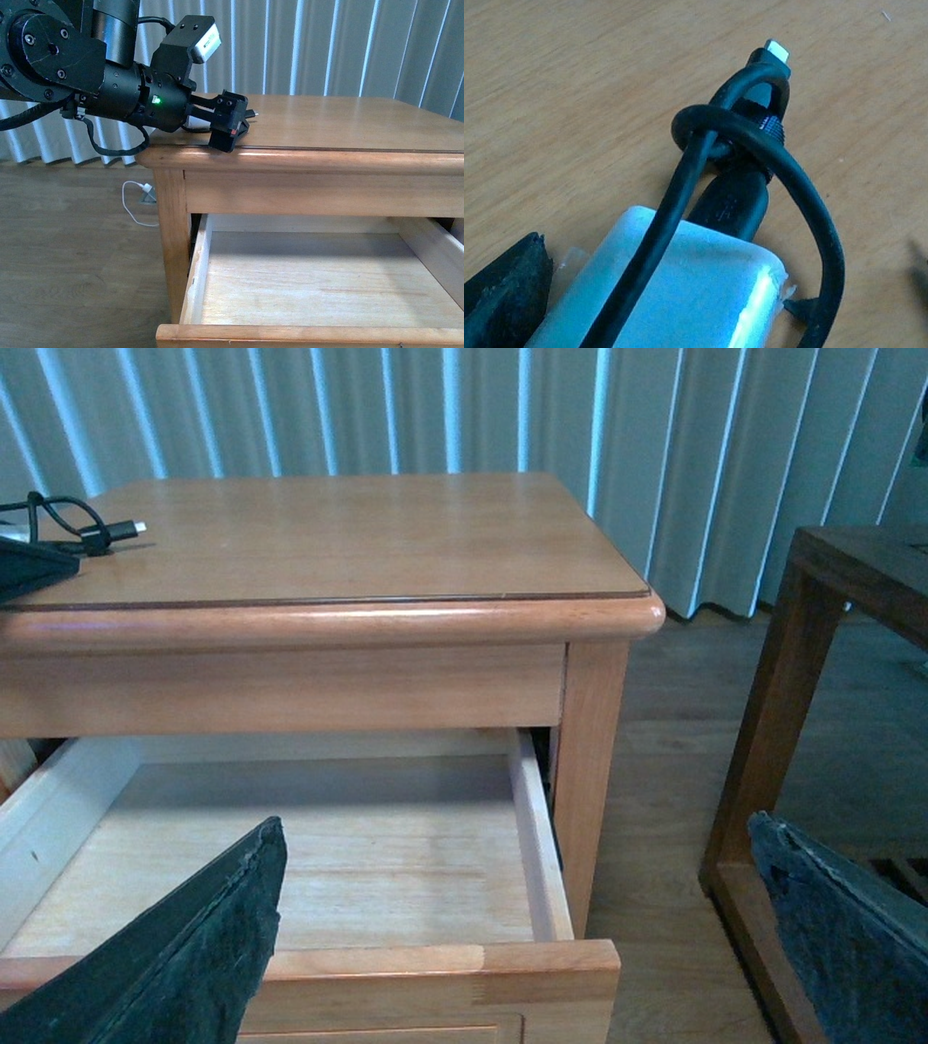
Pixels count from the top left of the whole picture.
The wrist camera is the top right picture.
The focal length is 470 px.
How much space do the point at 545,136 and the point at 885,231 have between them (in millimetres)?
103

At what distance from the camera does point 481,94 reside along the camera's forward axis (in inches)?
6.43

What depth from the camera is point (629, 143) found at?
0.467ft

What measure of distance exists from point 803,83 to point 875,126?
0.028 metres

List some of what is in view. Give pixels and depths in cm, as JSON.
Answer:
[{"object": "charger", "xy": [688, 341], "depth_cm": 8.0}]

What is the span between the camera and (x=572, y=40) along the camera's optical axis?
0.180 meters

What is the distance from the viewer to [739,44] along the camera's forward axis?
171 mm

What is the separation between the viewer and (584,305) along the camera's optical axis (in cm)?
8.6

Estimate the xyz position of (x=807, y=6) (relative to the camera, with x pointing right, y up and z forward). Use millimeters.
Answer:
(44, 66, 184)

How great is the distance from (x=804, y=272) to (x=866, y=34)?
0.100 m

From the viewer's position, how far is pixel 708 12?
0.609ft

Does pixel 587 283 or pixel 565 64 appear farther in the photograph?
pixel 565 64

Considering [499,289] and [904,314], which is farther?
[904,314]

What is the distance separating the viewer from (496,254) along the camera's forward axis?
12.1 cm

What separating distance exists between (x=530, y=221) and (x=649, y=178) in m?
0.035

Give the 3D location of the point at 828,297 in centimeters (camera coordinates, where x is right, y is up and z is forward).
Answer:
(2.6, -2.5, 9.4)

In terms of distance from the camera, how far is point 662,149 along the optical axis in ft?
0.458

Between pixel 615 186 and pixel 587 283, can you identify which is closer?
pixel 587 283
